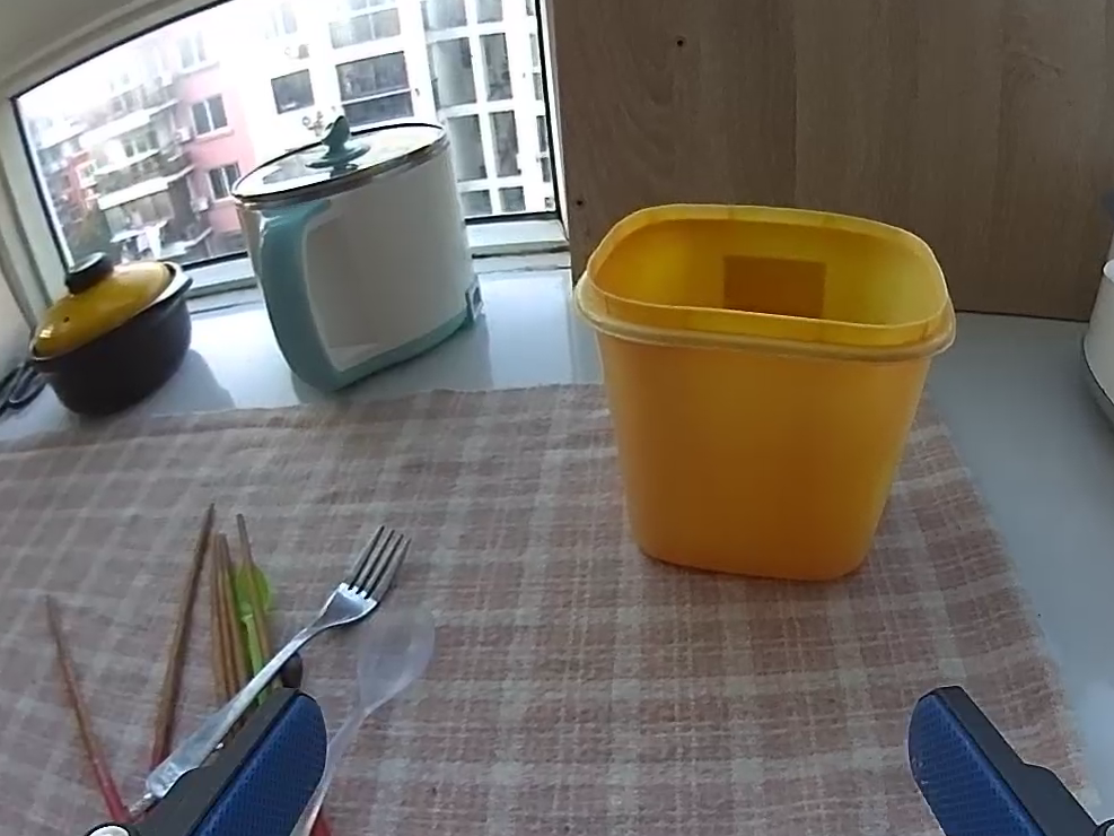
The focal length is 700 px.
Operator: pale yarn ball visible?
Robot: no
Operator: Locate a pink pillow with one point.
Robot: I don't see a pink pillow.
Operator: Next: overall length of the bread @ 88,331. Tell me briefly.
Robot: No bread in view, so I can't say.
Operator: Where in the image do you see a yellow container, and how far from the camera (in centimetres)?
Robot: 763,418, 25.1 centimeters
